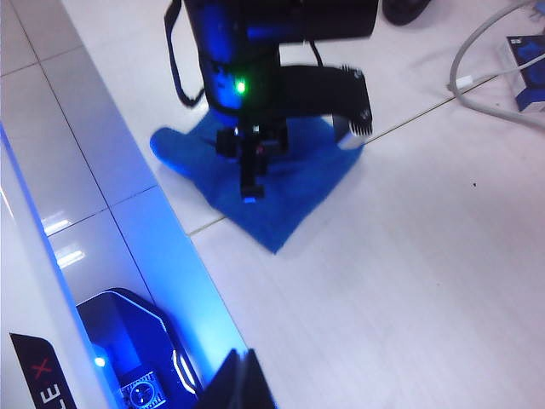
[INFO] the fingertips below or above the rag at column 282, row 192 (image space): below
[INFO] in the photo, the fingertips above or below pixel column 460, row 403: above
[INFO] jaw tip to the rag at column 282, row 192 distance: 29.4 cm
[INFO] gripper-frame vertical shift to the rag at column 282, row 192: down: 11.0 cm
